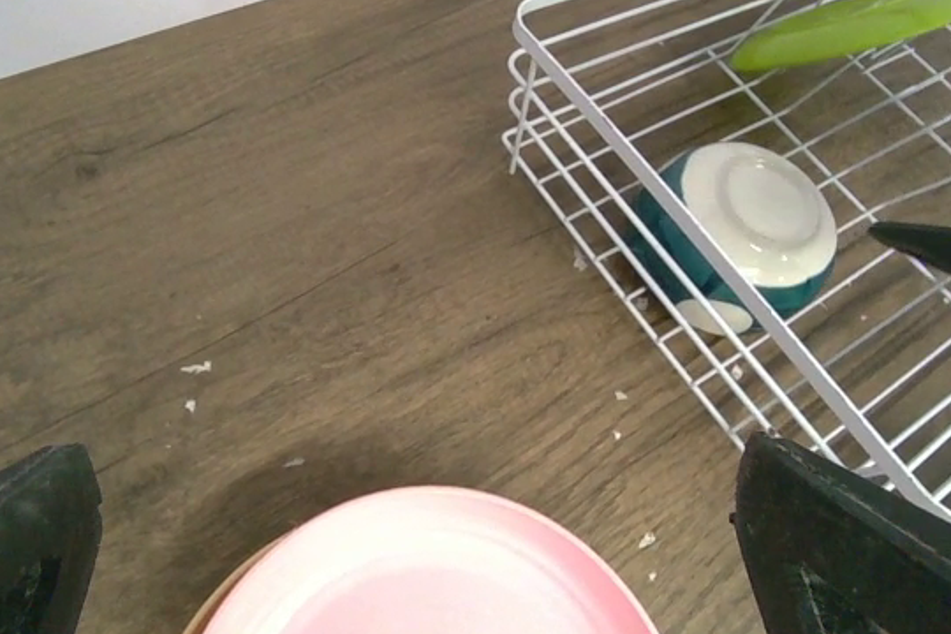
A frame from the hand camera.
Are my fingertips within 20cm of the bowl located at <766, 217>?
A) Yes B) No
B)
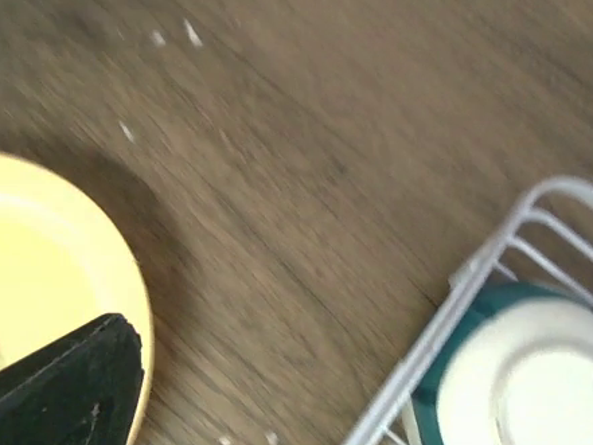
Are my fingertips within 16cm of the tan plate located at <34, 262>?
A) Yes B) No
B)
